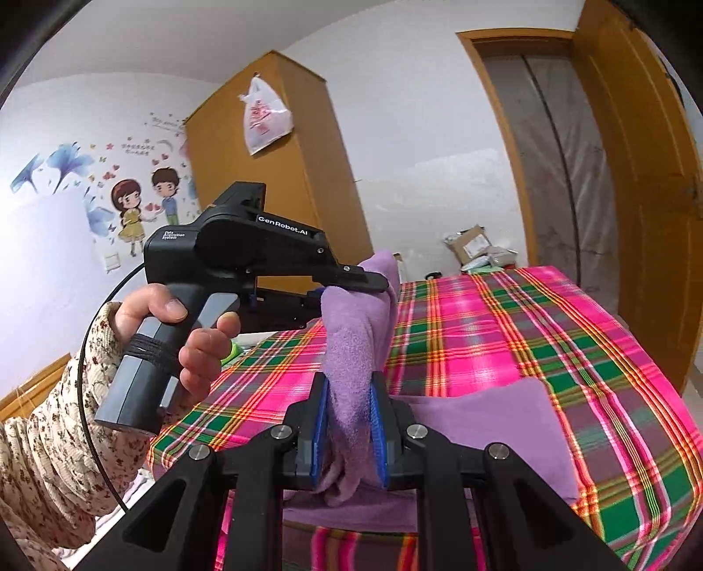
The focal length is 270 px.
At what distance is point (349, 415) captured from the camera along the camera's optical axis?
0.353 feet

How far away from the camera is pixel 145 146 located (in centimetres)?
105.6

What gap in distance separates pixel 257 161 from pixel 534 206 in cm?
169.4

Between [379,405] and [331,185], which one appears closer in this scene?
[379,405]

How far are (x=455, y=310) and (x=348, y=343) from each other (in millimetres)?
467

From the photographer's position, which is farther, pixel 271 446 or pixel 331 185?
pixel 331 185

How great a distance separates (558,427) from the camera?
0.169 m

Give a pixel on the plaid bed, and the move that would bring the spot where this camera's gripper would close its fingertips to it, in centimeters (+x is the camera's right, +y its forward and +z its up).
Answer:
(571, 334), offset (35.5, 19.1, -0.5)

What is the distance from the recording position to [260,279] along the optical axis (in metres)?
1.415

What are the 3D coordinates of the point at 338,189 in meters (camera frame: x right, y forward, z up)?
(-0.056, 1.370, 0.643)

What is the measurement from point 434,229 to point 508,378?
4.488ft

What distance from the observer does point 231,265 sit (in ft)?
0.560

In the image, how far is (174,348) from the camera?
0.435 ft

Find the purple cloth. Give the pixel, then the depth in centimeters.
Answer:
[492,417], 21.3 centimeters

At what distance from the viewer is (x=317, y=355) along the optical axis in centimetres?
52.9

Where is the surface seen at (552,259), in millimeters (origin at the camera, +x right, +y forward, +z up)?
(1401, 1447, 333)

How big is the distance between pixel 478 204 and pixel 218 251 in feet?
5.040

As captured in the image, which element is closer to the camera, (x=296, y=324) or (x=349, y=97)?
(x=296, y=324)

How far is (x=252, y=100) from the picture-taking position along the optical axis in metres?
0.936
